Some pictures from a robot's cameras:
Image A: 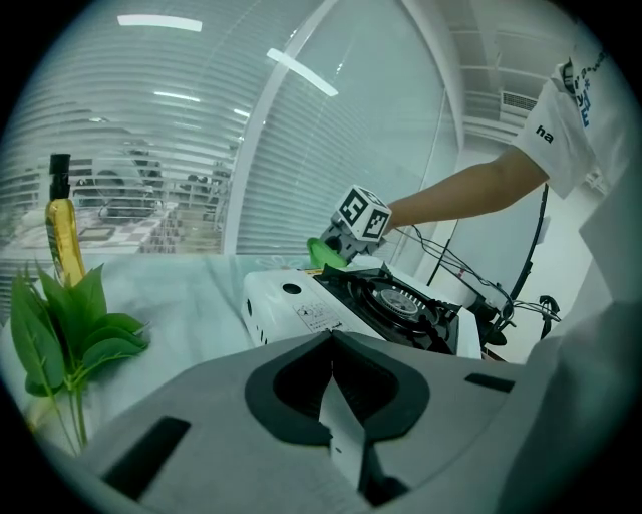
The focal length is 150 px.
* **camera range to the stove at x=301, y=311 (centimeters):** 14.4
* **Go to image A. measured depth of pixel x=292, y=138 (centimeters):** 35.8
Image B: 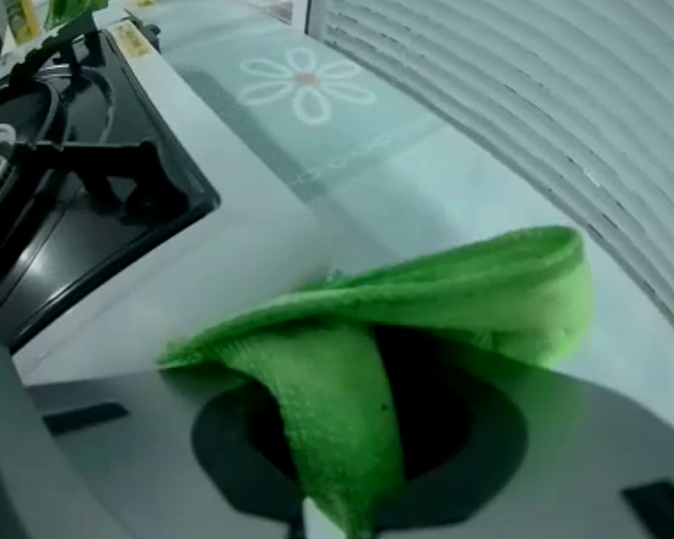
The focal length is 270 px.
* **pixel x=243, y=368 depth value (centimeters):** 8.4
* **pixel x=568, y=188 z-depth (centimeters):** 22.5
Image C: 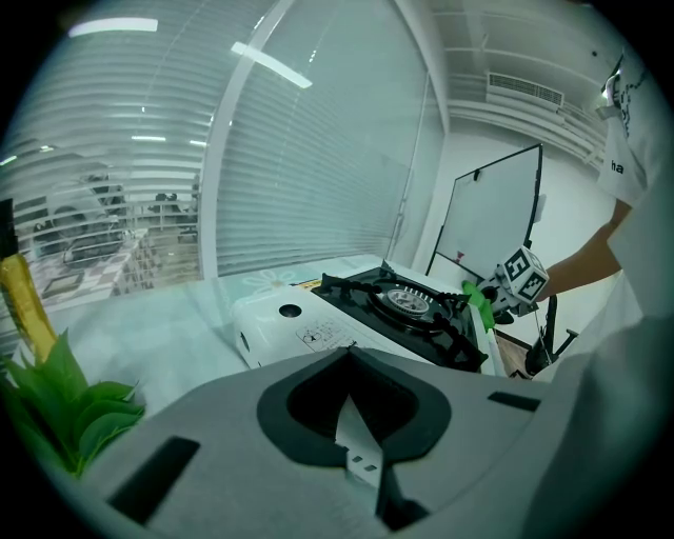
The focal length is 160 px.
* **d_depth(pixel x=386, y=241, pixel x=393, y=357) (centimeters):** 103.1
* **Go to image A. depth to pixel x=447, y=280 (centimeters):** 158.3
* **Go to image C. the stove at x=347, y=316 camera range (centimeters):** 16.7
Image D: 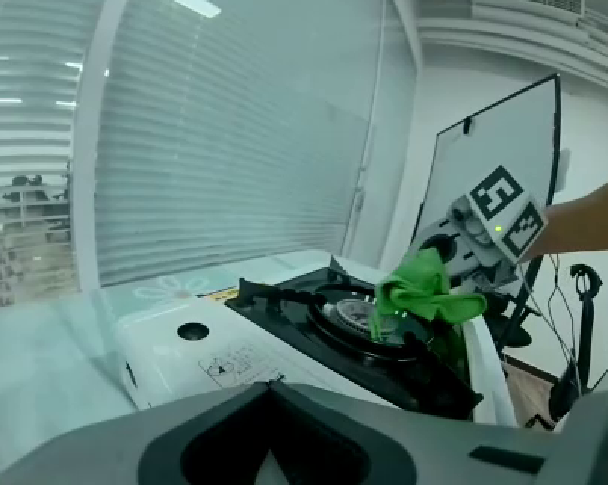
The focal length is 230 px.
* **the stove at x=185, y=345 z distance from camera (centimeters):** 12.6
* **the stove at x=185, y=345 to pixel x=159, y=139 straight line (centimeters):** 38.7
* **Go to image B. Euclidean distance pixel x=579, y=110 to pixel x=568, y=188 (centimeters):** 9.0
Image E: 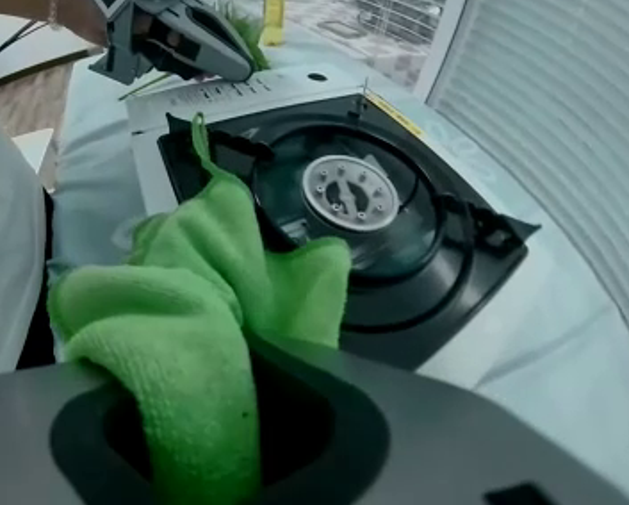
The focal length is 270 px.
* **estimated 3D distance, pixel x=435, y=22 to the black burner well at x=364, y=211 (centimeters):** 44.8
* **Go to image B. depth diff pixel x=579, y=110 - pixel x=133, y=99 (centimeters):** 6.8
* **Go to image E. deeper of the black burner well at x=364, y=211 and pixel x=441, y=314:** black burner well at x=364, y=211
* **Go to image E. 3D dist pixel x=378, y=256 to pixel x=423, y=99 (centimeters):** 44.5
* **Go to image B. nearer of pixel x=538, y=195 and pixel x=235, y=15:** pixel x=538, y=195
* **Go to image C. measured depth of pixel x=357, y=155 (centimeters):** 56.1
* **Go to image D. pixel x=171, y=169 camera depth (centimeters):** 38.7
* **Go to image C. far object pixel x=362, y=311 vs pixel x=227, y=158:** pixel x=227, y=158
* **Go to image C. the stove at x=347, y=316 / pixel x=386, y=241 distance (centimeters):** 103.7
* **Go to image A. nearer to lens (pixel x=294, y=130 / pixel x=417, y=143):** pixel x=294, y=130
